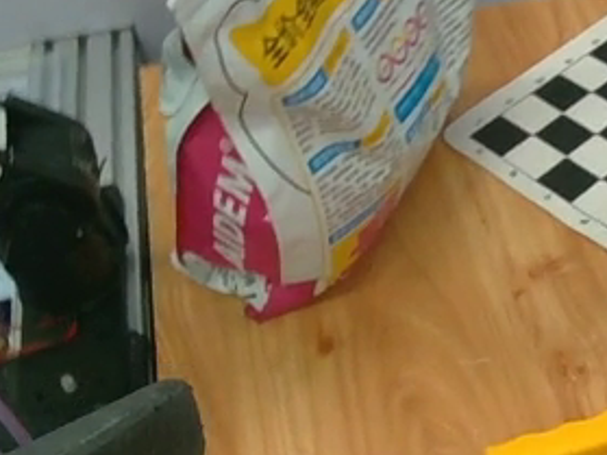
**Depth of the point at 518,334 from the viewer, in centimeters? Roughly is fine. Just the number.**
64

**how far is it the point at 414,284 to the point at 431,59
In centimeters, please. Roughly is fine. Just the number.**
16

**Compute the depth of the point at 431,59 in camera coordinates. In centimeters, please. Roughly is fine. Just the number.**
64

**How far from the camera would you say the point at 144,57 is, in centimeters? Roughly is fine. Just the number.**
96

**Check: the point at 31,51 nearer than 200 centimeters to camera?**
Yep.

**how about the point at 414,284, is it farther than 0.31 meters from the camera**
Yep.

